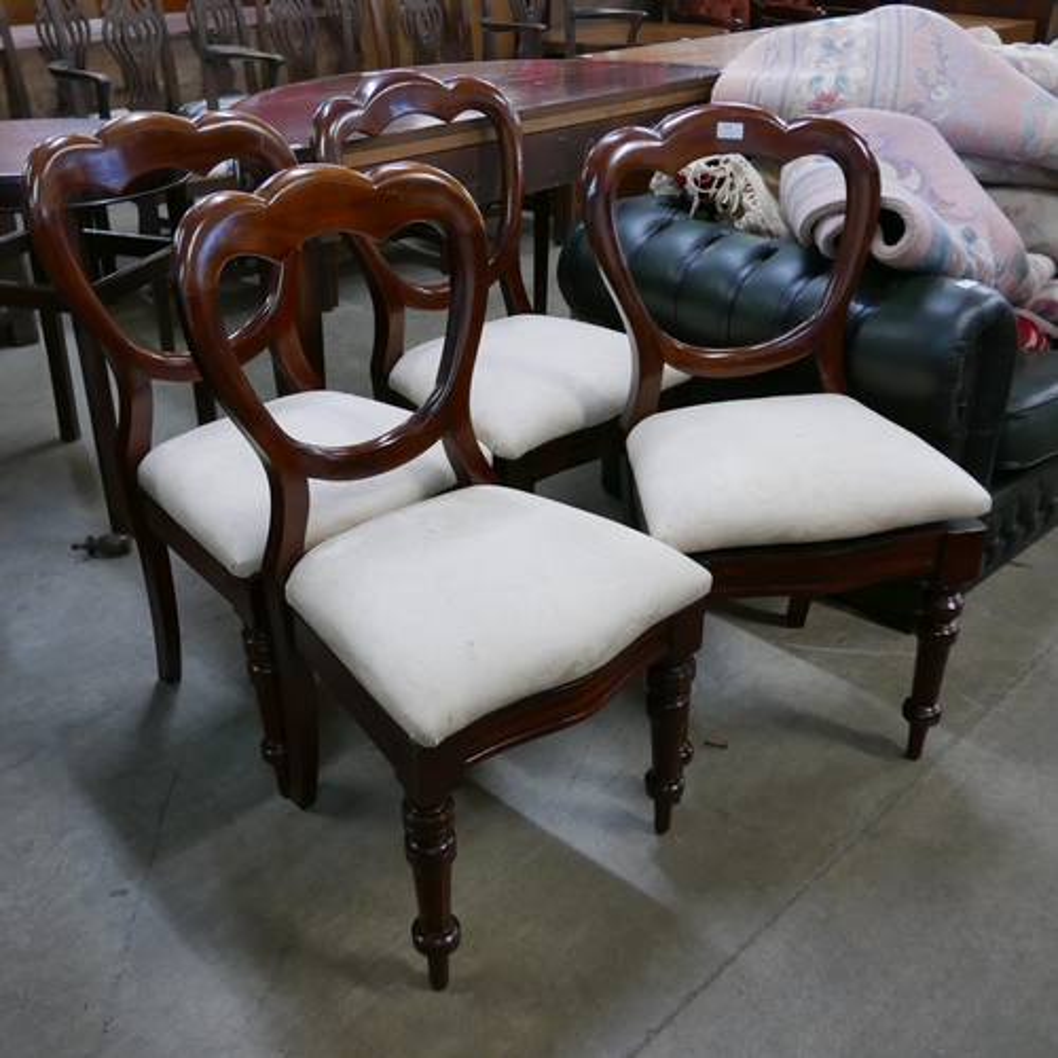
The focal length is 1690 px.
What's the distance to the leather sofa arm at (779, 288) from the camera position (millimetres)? 2588mm.
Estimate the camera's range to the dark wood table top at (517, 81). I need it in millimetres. 3401mm.
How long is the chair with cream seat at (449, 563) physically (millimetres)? 887mm.
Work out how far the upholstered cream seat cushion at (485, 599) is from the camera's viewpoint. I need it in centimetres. 194.7cm.
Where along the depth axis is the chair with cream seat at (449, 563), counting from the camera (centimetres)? 200.6cm.
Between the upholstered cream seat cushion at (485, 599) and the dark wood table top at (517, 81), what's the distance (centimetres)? 175.5cm.
